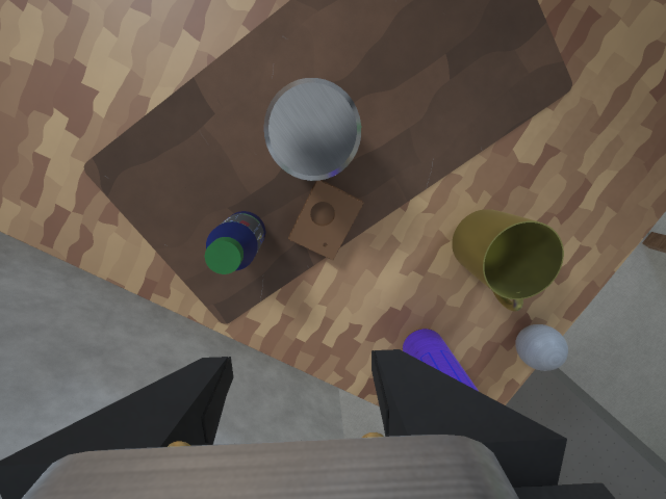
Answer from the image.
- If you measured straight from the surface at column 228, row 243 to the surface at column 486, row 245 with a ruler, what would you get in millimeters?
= 237
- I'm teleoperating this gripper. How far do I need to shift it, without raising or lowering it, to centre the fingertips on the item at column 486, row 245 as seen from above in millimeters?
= 208
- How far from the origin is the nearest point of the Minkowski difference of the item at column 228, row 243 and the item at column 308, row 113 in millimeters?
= 68
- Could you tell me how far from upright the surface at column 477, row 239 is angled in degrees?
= 1
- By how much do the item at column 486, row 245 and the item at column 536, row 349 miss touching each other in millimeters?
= 61
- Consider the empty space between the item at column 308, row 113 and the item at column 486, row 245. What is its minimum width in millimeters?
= 155
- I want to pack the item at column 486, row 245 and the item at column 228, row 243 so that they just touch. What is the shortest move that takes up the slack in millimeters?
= 216
